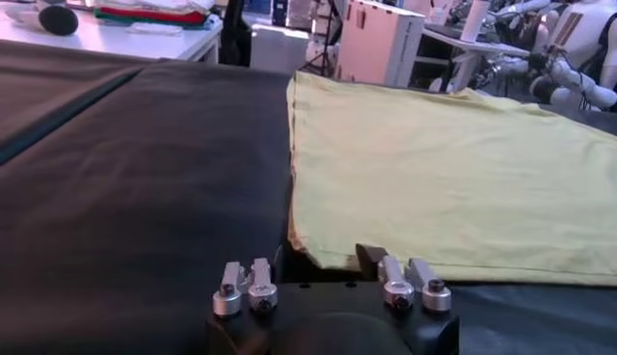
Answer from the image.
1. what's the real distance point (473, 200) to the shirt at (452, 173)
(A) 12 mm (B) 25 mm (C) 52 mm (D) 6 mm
C
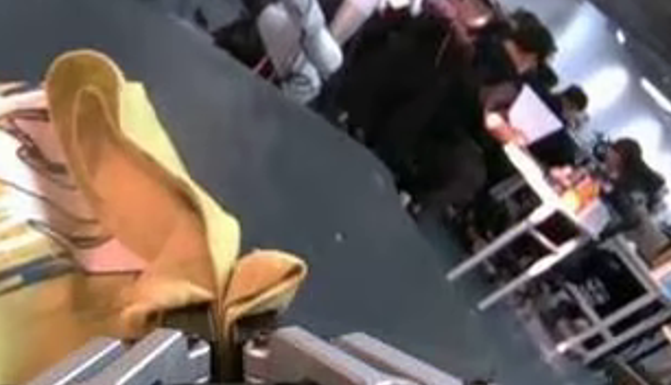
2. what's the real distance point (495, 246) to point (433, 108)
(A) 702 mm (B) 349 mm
A
